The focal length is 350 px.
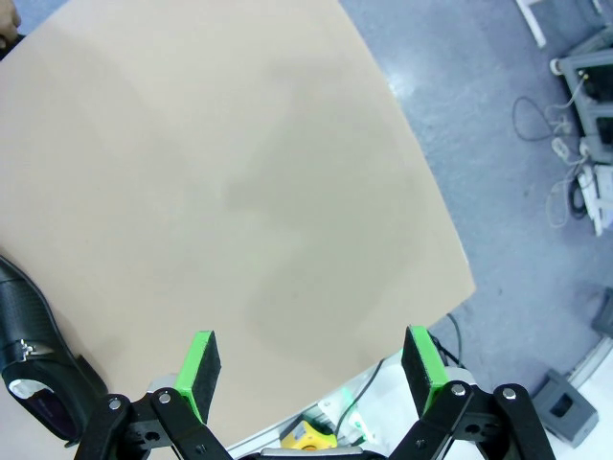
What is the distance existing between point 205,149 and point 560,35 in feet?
6.992

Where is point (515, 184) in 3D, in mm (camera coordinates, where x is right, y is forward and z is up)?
(1019, 1468, 251)

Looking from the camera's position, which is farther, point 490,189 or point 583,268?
point 583,268

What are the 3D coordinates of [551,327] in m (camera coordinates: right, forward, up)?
(1.561, 1.777, -0.579)

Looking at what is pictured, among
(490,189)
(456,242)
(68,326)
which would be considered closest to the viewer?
(68,326)

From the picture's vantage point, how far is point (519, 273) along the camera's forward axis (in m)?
1.598

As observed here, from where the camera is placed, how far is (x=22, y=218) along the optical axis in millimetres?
307

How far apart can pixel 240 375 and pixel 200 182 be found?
0.238 m

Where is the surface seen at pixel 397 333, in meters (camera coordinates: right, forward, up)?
(0.123, 0.441, -0.130)

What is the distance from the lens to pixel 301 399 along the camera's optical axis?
43.4 centimetres

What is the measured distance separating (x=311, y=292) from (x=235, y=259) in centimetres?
9.7

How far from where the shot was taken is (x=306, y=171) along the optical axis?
0.367m

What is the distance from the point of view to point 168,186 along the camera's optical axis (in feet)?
1.116

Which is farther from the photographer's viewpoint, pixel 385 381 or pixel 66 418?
pixel 385 381

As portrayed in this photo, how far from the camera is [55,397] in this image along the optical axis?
289mm

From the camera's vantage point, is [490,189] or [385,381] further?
[490,189]

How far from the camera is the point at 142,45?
29.9cm

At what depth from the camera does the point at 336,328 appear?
1.373ft

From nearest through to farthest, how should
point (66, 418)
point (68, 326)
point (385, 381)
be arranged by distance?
1. point (66, 418)
2. point (68, 326)
3. point (385, 381)

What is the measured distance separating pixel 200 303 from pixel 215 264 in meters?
0.049

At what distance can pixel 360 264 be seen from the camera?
40.5 centimetres

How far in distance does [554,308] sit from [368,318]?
1993 millimetres

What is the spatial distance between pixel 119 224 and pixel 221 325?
162mm
